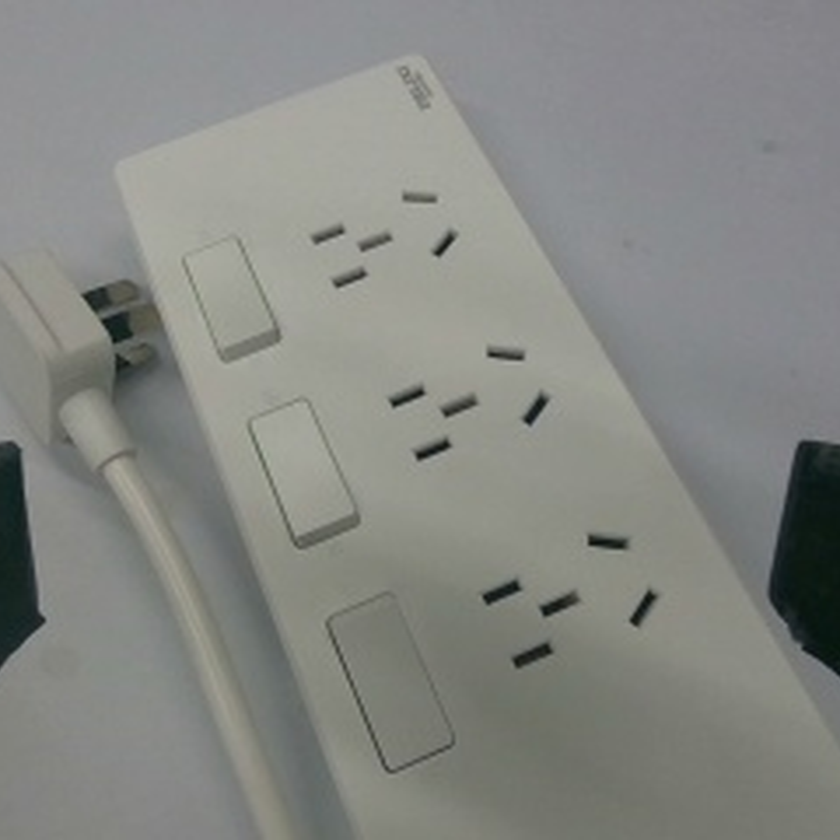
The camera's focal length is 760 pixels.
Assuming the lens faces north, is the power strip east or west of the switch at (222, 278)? east
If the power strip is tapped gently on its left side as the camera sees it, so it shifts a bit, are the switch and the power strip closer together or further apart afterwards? further apart
